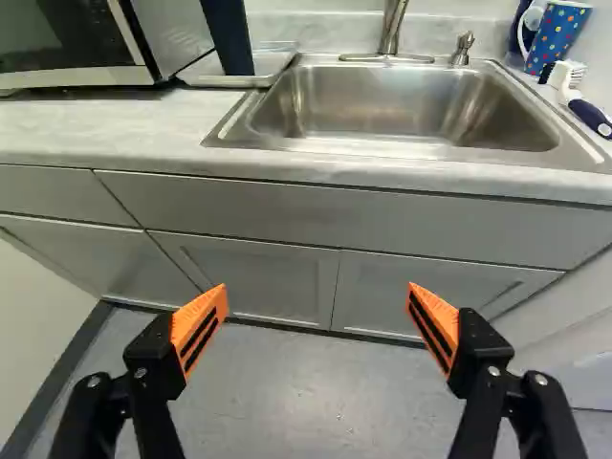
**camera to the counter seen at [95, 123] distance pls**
It's about 44.1 centimeters away.

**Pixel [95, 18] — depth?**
Depth: 39.0 centimeters.

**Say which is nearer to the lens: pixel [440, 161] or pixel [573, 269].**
Pixel [440, 161] is nearer.

